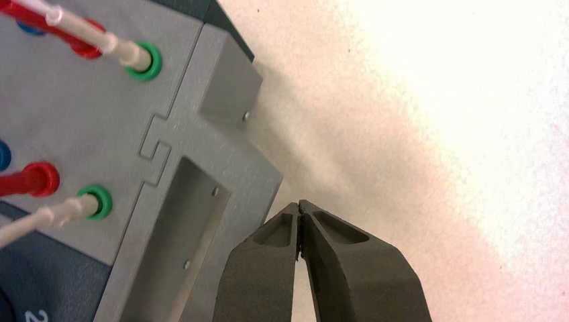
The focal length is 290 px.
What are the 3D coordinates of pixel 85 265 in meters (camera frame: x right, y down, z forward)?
(-0.076, 0.041, 0.111)

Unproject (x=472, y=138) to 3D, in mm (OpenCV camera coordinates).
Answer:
(119, -15, 174)

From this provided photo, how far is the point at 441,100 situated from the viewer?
17.5cm

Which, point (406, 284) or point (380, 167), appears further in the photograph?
point (380, 167)

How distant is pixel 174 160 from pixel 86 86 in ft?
0.145

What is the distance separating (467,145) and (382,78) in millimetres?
67

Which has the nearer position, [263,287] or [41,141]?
[263,287]

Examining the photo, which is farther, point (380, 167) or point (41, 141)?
point (380, 167)

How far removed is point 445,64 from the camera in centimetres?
17.3

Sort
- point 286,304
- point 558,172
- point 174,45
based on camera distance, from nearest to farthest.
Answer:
point 286,304 → point 174,45 → point 558,172

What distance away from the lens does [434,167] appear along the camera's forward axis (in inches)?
7.02

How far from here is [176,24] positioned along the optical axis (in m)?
0.101

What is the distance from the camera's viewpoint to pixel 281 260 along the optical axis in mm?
78

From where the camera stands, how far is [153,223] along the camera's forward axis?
106 mm

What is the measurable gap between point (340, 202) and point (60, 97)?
15.5 centimetres

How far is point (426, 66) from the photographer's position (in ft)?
0.572

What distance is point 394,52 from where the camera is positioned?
176 millimetres

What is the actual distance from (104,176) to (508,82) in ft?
0.721

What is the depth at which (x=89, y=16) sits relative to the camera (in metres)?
0.104

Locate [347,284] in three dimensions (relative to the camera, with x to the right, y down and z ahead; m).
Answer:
(0.017, 0.030, 0.070)

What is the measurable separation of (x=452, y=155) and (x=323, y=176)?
0.266 ft

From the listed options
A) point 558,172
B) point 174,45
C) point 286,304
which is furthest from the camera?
point 558,172

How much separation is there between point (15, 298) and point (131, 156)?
7.8cm
